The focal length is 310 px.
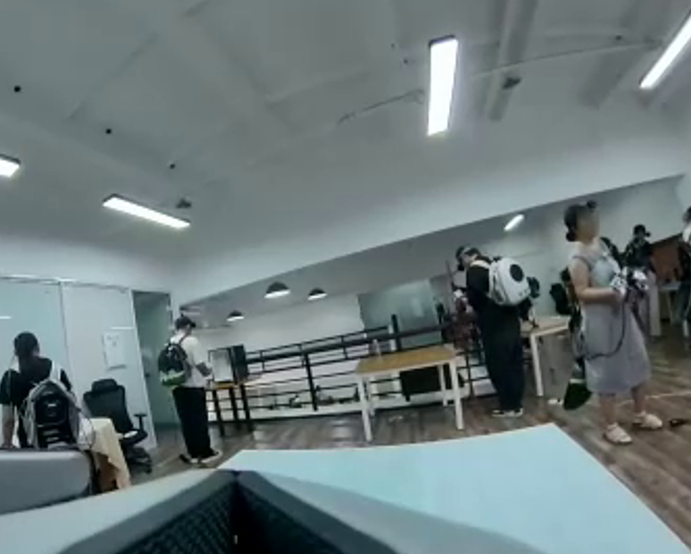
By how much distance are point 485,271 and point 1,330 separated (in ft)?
14.51

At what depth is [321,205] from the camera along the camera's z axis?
4290 millimetres

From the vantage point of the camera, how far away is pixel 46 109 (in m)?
1.79

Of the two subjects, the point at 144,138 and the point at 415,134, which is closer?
the point at 144,138

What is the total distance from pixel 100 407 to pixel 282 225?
10.711ft

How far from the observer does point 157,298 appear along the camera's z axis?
13.328ft

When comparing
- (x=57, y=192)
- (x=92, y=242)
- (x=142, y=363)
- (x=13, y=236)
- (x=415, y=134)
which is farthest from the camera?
(x=415, y=134)

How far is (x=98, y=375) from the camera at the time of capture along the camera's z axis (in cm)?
260.3

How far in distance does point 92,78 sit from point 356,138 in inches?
119.96

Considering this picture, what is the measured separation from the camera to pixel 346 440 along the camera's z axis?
299.2 cm

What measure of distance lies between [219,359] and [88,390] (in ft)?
5.16

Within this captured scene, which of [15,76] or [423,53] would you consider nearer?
[15,76]

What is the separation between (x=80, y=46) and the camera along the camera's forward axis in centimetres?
154.8

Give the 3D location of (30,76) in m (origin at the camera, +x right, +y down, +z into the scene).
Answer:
(-2.272, -1.743, 1.452)

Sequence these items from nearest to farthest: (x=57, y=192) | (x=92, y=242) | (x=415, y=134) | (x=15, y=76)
(x=15, y=76), (x=57, y=192), (x=92, y=242), (x=415, y=134)

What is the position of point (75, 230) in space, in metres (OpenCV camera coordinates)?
(-3.123, -0.671, 2.817)

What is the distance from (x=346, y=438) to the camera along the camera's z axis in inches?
120.36

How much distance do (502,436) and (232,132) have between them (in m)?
3.58

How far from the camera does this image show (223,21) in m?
2.01

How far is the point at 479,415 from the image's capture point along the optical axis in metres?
3.10

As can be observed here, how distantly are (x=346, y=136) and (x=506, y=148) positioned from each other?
203.4cm

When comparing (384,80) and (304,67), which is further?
(384,80)

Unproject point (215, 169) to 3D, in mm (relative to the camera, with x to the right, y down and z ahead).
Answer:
(-1582, -1421, 3704)
